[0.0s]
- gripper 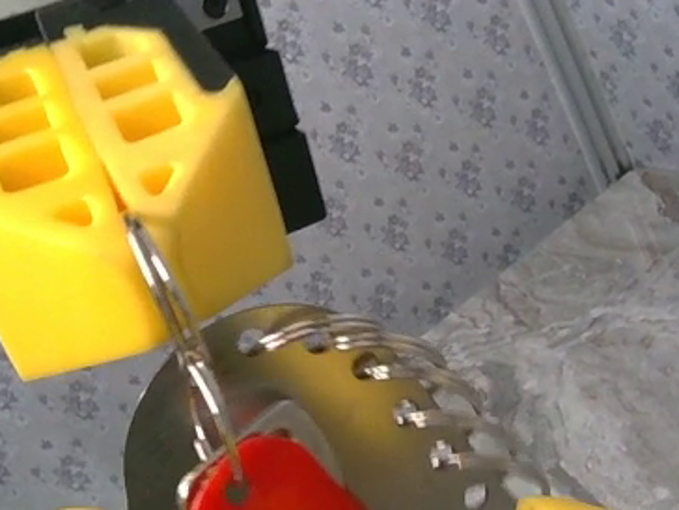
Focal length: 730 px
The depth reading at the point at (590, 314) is 73.6 cm.
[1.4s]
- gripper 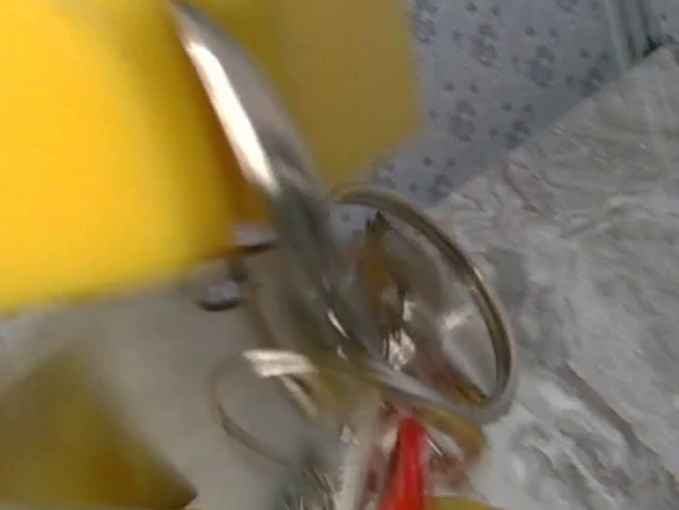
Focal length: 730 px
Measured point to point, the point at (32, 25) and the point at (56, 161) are 0.7 cm apart.
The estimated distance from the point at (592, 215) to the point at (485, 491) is 29.0 cm.
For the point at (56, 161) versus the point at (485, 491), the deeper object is the point at (485, 491).
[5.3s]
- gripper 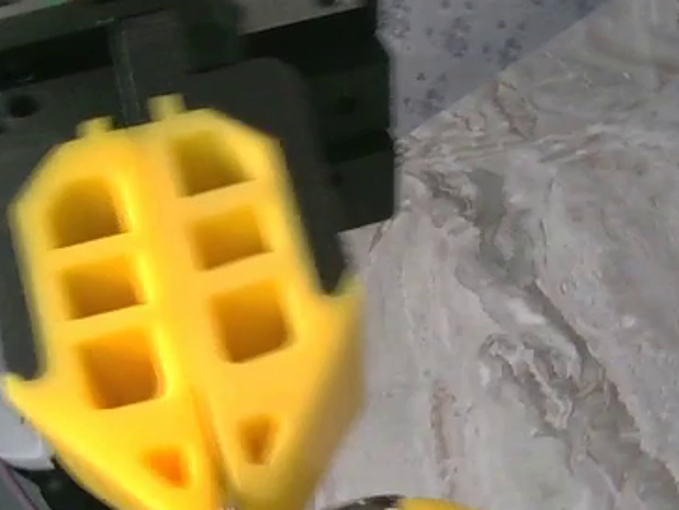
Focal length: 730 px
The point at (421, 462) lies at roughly 55.7 cm from the camera.
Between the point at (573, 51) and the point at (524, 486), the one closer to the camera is the point at (524, 486).
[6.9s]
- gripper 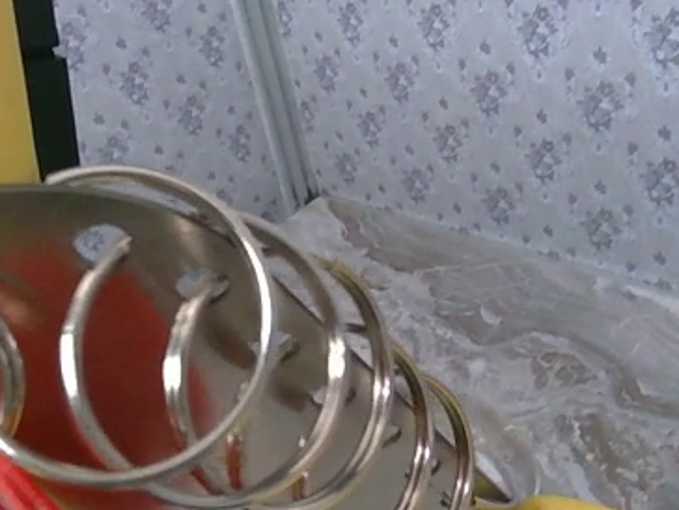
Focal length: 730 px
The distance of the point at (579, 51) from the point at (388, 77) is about 23.4 cm.
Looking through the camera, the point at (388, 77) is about 82.3 cm away.
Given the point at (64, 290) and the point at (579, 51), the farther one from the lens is the point at (579, 51).
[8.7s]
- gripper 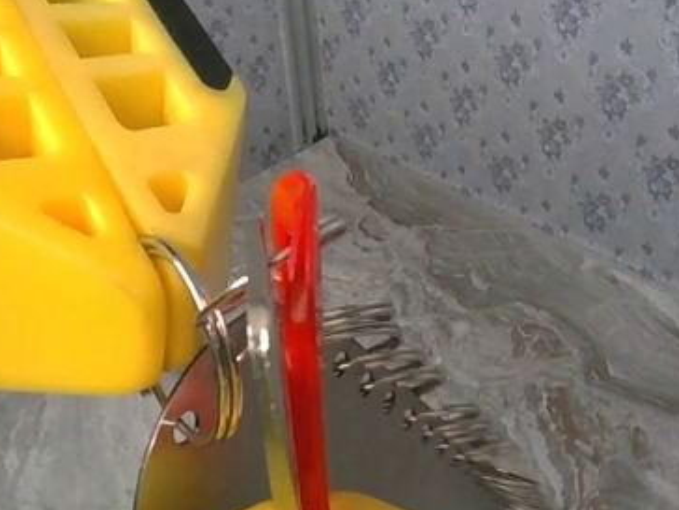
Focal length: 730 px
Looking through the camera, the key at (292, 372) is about 6.4 cm away.
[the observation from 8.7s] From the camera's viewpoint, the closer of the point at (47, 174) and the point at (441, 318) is the point at (47, 174).
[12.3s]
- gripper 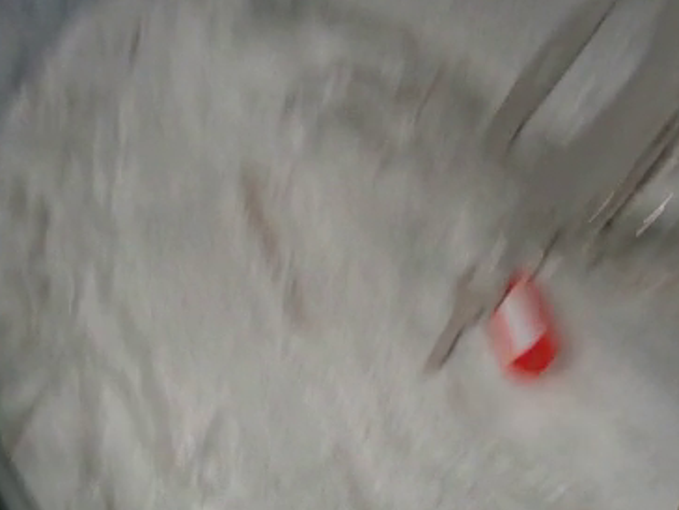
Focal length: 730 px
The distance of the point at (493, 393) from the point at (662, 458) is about 6.5 cm.
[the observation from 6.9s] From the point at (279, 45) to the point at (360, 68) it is 13.0 cm.
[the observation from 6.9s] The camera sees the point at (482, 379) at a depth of 63.5 cm.
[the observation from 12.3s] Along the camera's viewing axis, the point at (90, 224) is 47.9 cm out.
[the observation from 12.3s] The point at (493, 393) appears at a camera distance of 29.0 cm.
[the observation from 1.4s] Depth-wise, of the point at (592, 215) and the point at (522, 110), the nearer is the point at (592, 215).
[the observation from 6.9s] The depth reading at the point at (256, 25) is 89.7 cm.
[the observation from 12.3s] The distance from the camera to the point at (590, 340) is 28.1 cm.
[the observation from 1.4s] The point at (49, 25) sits 3.4 cm from the camera.
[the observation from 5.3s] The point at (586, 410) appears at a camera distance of 53.3 cm.
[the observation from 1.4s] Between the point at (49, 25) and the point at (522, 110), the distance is 89.1 cm.
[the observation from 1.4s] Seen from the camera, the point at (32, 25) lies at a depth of 3.4 cm.
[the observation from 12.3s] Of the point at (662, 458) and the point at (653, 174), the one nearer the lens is the point at (662, 458).
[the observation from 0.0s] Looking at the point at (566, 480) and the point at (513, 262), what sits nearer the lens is the point at (566, 480).
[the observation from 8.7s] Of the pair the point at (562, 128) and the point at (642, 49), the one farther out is the point at (562, 128).
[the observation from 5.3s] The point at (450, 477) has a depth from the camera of 54.0 cm.
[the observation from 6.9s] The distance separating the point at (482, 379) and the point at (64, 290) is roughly 59.7 cm.
